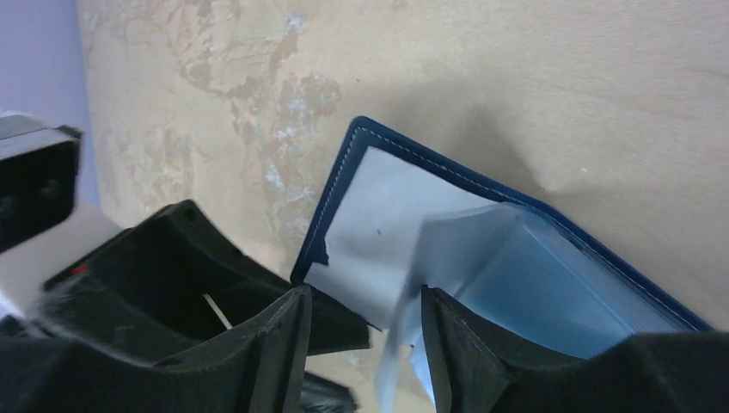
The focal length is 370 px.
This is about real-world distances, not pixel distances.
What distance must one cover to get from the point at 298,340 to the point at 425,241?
64 mm

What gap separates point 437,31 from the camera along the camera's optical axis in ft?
0.555

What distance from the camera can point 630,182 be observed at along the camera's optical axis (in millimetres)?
127

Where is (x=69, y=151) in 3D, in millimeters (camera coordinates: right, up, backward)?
(-121, 24, -148)

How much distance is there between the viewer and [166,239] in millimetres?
184

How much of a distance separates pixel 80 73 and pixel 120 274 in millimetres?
639

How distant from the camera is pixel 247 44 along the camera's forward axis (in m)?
0.274

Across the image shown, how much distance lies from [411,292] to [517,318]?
0.146ft

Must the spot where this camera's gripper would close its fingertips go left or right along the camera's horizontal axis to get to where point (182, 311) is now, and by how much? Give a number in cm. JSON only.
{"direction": "left", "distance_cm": 8.9}

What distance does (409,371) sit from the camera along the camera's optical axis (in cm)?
20.7

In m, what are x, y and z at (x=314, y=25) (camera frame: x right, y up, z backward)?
(-0.034, 0.111, -0.223)

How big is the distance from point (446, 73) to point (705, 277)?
0.122 meters

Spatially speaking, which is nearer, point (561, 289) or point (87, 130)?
point (561, 289)

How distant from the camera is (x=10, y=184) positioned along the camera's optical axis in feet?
0.427

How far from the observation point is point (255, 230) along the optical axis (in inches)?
11.77

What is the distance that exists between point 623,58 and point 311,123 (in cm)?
16.6

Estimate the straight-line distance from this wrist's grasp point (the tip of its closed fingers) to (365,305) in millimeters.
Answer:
38

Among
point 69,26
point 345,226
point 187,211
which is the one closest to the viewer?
point 345,226

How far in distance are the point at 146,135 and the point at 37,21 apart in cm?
33.7

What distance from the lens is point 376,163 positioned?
150 mm

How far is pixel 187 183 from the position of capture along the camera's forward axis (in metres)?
0.378

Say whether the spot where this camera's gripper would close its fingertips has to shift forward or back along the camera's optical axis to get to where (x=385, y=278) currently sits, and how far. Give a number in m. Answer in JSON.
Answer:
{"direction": "forward", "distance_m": 0.024}

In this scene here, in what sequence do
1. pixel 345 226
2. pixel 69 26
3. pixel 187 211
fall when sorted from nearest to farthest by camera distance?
pixel 345 226 → pixel 187 211 → pixel 69 26

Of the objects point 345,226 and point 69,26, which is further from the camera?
point 69,26

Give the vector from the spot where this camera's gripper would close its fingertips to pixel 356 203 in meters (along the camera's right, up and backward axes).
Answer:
(-0.004, 0.039, -0.011)

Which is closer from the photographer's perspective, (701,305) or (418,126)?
(701,305)

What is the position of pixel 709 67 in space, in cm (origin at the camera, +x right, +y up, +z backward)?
(10.2, 4.3, -11.1)
